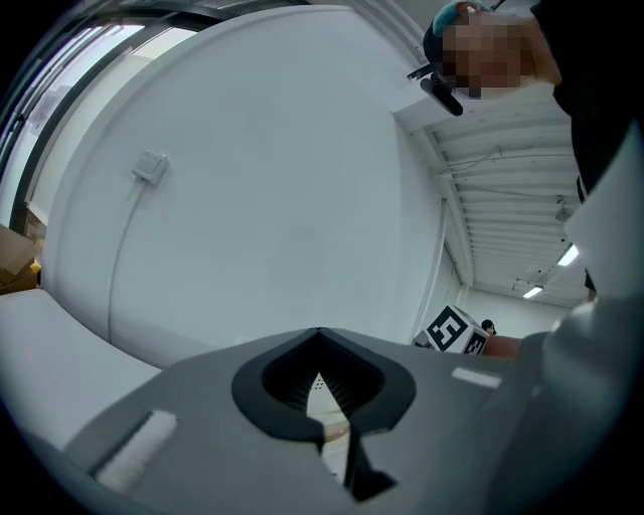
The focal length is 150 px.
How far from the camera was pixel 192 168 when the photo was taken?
33.1 centimetres

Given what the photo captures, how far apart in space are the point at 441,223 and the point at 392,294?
1.140 m

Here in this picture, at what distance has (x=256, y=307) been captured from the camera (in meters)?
0.472

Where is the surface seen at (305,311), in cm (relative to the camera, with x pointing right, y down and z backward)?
(-5.9, 22.0, -57.5)

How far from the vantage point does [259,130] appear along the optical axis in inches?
16.34

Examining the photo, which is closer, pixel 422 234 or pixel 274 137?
pixel 274 137

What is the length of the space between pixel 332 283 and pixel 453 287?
3.663 metres

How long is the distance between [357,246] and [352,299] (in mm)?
254

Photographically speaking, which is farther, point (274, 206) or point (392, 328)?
point (392, 328)

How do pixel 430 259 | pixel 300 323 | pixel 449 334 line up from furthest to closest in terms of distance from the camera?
1. pixel 430 259
2. pixel 300 323
3. pixel 449 334

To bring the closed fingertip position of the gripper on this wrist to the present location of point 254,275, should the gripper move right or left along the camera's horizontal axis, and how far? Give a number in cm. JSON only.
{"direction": "left", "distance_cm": 22.1}

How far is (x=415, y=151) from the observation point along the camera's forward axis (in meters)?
0.999

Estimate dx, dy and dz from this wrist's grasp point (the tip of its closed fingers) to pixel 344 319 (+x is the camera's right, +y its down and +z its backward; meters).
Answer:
(0.109, 0.256, -0.587)

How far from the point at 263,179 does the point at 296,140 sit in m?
0.214

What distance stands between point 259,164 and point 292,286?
17.12 inches

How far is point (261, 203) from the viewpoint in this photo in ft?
1.495

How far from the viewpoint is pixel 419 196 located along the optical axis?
1.037 metres

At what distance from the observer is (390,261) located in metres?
0.863

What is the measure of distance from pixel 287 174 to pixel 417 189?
1042 mm

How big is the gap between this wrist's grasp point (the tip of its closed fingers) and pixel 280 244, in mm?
428

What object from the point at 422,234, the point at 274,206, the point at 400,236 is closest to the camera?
the point at 274,206

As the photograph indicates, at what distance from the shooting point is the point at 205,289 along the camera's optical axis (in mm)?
387

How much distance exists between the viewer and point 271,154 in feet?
1.480

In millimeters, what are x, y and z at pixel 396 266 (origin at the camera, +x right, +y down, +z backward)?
(488, 67, -908)

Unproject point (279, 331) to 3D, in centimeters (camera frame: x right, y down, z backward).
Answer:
(-15.3, 28.3, -52.1)

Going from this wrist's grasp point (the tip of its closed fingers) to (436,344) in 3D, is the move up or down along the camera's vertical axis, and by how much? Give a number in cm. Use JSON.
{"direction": "down", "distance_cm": 8.6}

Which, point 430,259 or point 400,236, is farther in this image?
point 430,259
